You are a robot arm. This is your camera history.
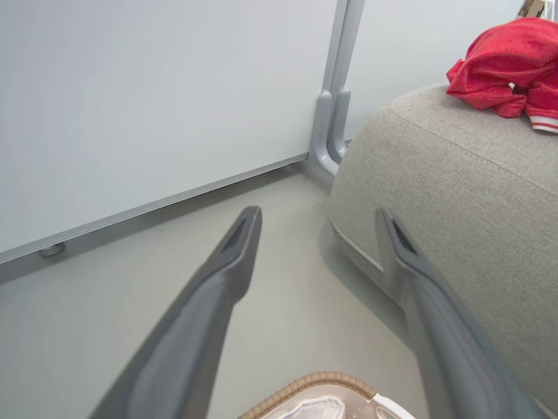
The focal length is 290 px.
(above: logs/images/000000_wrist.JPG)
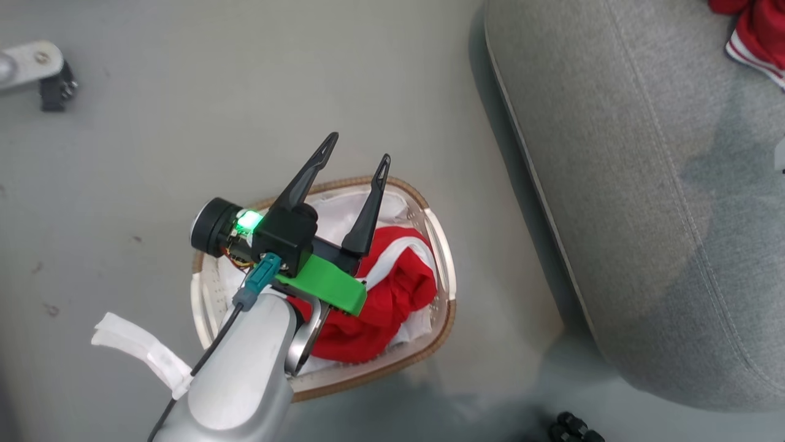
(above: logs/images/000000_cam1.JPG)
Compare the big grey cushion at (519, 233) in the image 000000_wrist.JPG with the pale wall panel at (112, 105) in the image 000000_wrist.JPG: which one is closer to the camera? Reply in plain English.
Depth-wise, of the big grey cushion at (519, 233) in the image 000000_wrist.JPG and the pale wall panel at (112, 105) in the image 000000_wrist.JPG, the nearer is the big grey cushion.
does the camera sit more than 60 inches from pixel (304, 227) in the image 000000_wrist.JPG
No.
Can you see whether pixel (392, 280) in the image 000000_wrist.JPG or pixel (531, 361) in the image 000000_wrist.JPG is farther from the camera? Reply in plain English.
In terms of distance to the camera, between pixel (392, 280) in the image 000000_wrist.JPG and pixel (531, 361) in the image 000000_wrist.JPG the larger belongs to pixel (531, 361) in the image 000000_wrist.JPG.
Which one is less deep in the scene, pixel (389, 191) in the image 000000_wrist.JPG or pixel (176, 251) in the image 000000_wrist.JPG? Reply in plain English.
Checking pixel (389, 191) in the image 000000_wrist.JPG against pixel (176, 251) in the image 000000_wrist.JPG, the one with less depth is pixel (389, 191) in the image 000000_wrist.JPG.
